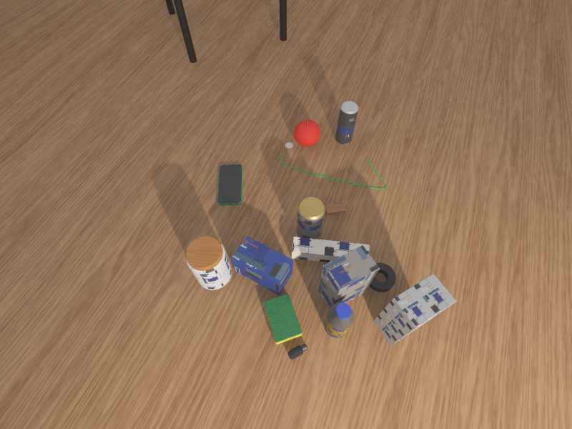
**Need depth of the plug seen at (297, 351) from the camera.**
Measured from the camera, the plug seen at (297, 351) is 28.5 inches away.

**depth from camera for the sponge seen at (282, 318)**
Looking through the camera, the sponge seen at (282, 318) is about 29.7 inches away.

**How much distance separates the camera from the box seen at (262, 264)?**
From the lens, the box seen at (262, 264) is about 30.1 inches away.

